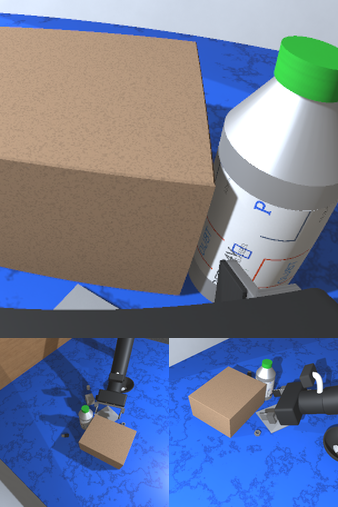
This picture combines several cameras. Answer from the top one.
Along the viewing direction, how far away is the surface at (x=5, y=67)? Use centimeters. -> 19.7 cm
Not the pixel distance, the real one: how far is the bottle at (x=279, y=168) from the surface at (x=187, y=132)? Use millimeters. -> 48 mm
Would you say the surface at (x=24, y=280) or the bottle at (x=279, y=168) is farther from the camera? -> The surface at (x=24, y=280)
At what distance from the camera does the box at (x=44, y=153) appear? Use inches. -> 5.7 in
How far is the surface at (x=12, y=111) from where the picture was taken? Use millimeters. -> 165 mm
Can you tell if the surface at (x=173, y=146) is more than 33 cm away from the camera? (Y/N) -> N
